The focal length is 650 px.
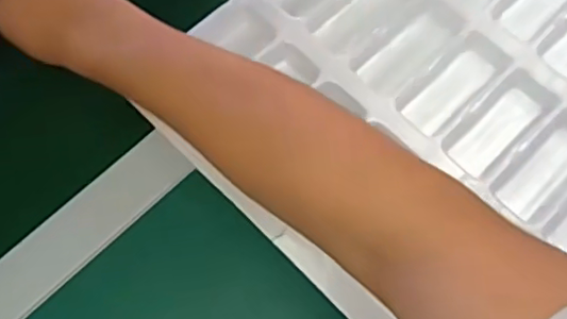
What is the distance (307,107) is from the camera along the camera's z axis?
333 millimetres

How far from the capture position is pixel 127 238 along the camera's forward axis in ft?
1.421

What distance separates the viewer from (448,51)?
48.0 centimetres

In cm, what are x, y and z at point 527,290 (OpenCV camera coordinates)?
(9.6, 5.2, 25.9)

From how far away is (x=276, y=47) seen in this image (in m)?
0.477

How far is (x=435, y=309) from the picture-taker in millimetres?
280

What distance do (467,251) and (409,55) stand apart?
256 millimetres

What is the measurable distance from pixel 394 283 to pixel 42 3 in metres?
0.284

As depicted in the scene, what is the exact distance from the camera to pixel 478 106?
0.466 m

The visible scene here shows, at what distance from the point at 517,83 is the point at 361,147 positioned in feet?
0.722

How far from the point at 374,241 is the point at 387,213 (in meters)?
0.016

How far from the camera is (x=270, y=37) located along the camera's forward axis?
479 mm

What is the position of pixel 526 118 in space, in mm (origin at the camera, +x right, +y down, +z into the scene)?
(174, -29, 475)

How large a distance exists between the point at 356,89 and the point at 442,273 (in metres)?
0.213

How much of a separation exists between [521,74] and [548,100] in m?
0.026

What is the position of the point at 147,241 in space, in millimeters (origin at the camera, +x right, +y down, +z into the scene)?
(-91, 55, 430)

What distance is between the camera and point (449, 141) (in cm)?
45.7

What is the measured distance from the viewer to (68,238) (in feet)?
1.422
